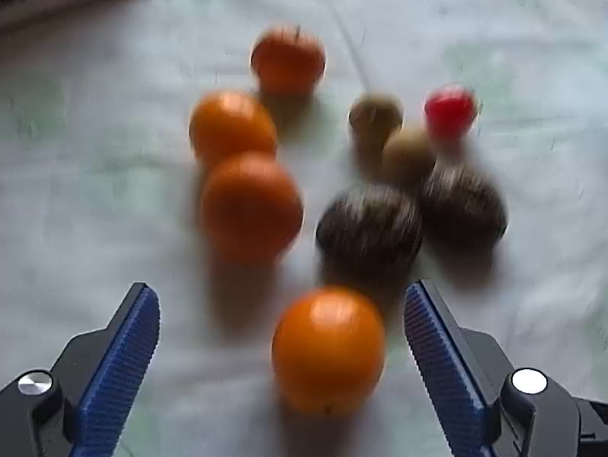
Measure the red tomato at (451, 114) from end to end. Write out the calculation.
Physical size ≈ 2.6 cm
Edge pixels: (446, 87), (456, 137)
Apparent size = √((456 - 446)² + (137 - 87)²) = 51 px
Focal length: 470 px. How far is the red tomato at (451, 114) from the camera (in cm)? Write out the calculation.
Depth = focal length × physical size / apparent size = 470 × 2.6 / 51 = 24.0 cm
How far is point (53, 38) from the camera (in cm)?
28.9
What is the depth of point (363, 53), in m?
0.28
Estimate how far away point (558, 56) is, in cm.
30.5
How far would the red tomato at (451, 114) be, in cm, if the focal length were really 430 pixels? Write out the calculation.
Depth = focal length × physical size / apparent size = 430 × 2.6 / 51 = 21.9 cm
